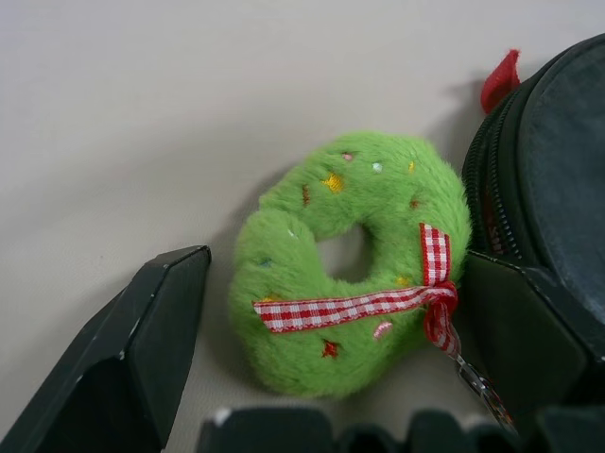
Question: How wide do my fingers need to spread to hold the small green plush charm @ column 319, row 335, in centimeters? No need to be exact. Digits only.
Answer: 6

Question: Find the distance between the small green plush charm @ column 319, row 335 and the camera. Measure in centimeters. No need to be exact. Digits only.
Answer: 8

